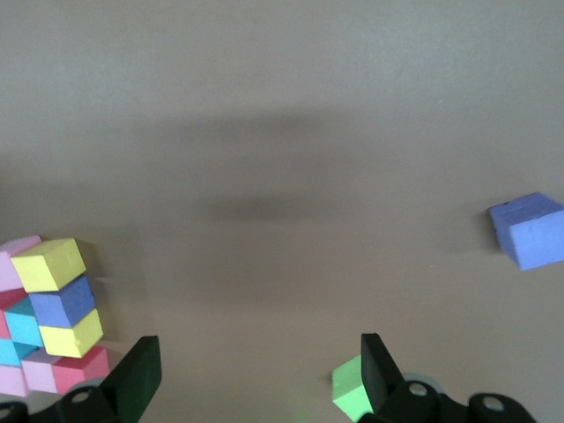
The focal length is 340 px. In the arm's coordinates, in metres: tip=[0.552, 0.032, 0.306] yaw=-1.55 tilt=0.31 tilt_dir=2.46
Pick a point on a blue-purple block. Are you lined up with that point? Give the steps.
Blue-purple block: pixel (527, 222)
Where the gripper would land: (319, 179)
Offset right in the image ≈ 0.231 m
Offset up in the image ≈ -0.026 m
Image right, in the arm's axes = (cos(yaw), sin(yaw)) = (cos(-1.55), sin(-1.55)) = (0.021, -1.000)
Image up, in the arm's axes = (-sin(yaw), cos(yaw)) = (1.000, 0.021)
Move = offset right × image right + offset up × image up = 0.231 × (0.021, -1.000) + (-0.026) × (1.000, 0.021) = (-0.021, -0.232) m
Target = tip + move = (0.552, 0.032) + (-0.021, -0.232) = (0.531, -0.200) m
Length of the move = √((-0.021)² + (-0.232)²) = 0.233 m
Lined up (within 0.02 m)? 0.233 ≥ 0.02, so no
